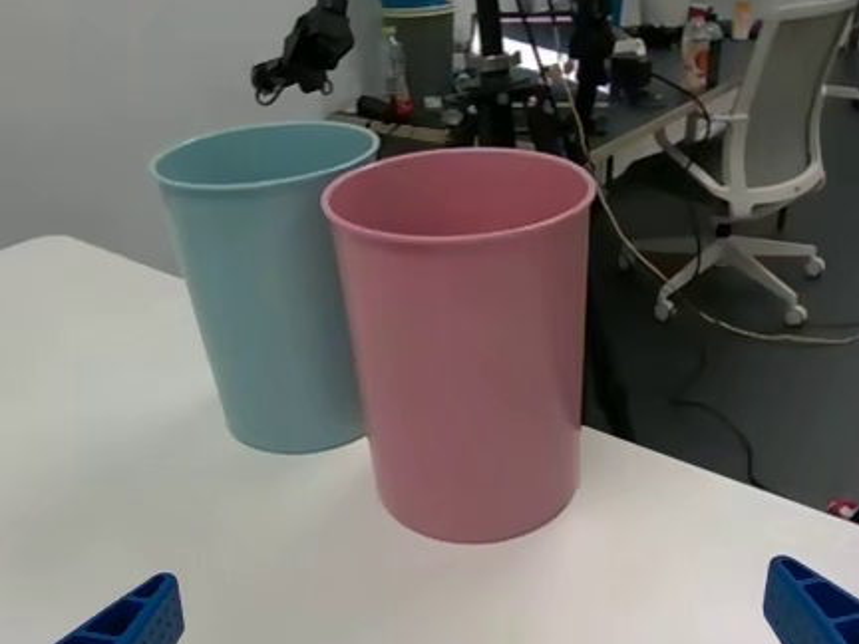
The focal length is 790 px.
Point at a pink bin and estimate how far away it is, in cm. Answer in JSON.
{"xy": [466, 307], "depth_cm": 42.5}
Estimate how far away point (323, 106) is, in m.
2.038
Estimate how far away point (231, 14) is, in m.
1.743
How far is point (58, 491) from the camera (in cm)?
59.1
